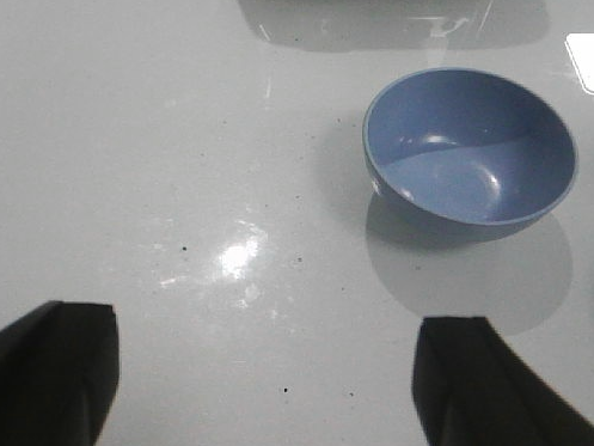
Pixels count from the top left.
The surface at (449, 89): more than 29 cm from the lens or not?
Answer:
yes
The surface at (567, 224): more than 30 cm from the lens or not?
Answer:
yes
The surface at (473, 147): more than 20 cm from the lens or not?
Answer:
yes
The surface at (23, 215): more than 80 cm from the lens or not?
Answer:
no
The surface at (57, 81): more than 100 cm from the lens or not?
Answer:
no
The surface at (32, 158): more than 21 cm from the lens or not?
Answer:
yes
